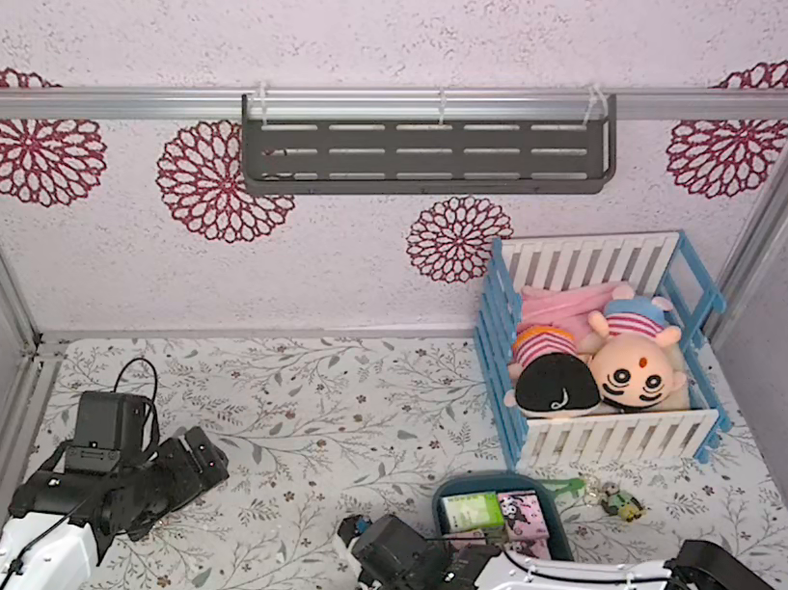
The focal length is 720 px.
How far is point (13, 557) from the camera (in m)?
0.522
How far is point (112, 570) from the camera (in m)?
0.965
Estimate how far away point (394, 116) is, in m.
0.951
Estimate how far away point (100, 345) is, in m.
1.238
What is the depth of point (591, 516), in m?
1.016
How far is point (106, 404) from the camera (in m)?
0.638
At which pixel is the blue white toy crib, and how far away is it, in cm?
(518, 262), 109.9 cm
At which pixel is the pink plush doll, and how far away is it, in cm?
(549, 374), 103.1 cm
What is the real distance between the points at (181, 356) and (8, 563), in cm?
72.4
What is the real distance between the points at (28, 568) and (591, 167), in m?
0.833
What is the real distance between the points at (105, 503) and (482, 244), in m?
0.788
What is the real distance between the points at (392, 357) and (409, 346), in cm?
3.8
